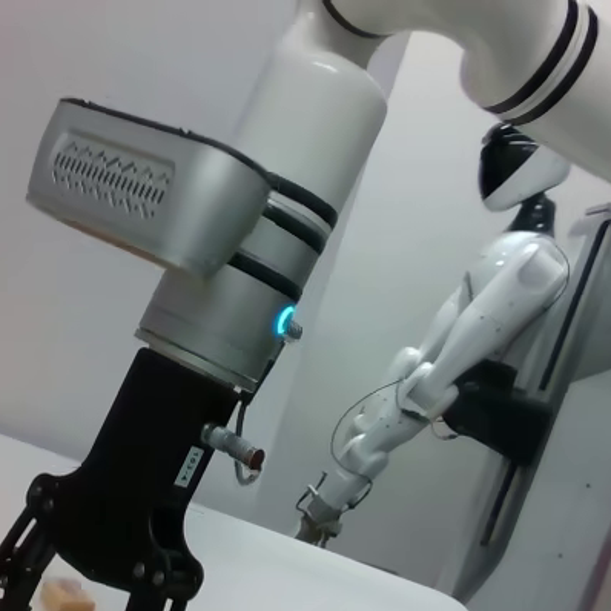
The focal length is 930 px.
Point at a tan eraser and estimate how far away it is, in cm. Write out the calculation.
Position in the image: (66, 599)
Edge pixels: (40, 600), (91, 600)
Apparent span = 91 - 40 = 51 px
Actual span ~ 3.0 cm
Distance = focal length * actual span / apparent span = 930 * 3.0 / 51 = 54.7 cm
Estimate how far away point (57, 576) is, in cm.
60.1
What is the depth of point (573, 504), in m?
2.012
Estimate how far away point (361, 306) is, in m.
2.680
